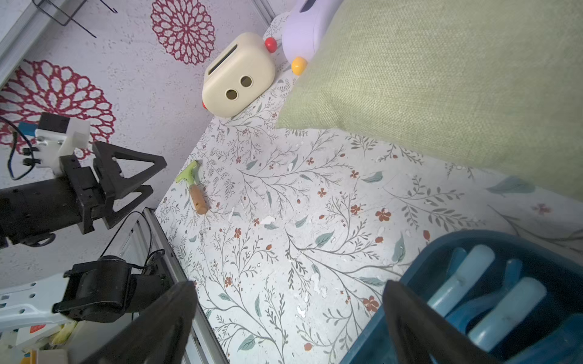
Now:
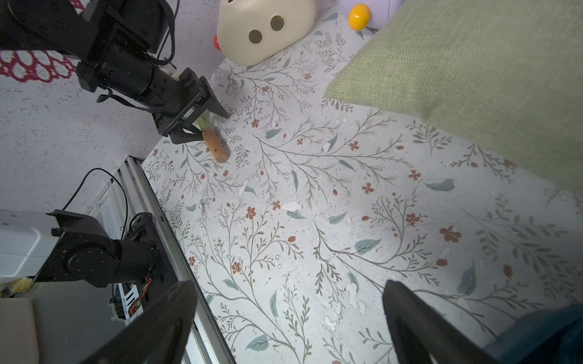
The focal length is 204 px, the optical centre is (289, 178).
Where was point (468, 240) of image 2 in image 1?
[396, 217]
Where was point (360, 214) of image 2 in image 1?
[317, 214]
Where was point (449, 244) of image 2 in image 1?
[383, 223]
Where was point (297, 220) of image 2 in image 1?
[272, 230]
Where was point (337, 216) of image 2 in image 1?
[301, 220]
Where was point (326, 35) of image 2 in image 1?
[286, 81]
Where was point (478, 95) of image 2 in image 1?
[354, 106]
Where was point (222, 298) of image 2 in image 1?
[218, 310]
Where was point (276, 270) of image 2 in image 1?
[258, 276]
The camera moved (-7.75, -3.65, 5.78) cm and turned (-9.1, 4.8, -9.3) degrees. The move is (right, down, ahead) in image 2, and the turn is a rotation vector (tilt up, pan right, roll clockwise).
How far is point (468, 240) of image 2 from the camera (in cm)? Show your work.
Same point in image 1: (396, 217)
Lens distortion: small
Corrected for the turn = (396, 217) rotated by (9.1, -4.8, 9.3) degrees = (368, 198)
Shift in x = 368 − 468 = -100 px
Pixels from centre = 368 − 289 = 79 px
Depth = (focal length × move right − pixels from centre × move ahead) ÷ shift = (204 × (-7.75) − 79 × 5.78) ÷ (-100) = (-1581 − 456.62) ÷ (-100) = -2037.62 ÷ (-100) = 20.4 cm
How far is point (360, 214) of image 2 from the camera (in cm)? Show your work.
Same point in image 1: (317, 214)
Lens distortion: small
Corrected for the turn = (317, 214) rotated by (9.1, -4.8, 9.3) degrees = (296, 184)
Shift in x = 296 − 360 = -64 px
Pixels from centre = 296 − 289 = 7 px
Depth = (focal length × move right − pixels from centre × move ahead) ÷ shift = (204 × (-7.75) − 7 × 5.78) ÷ (-64) = (-1581 − 40.46) ÷ (-64) = -1621.46 ÷ (-64) = 25.3 cm
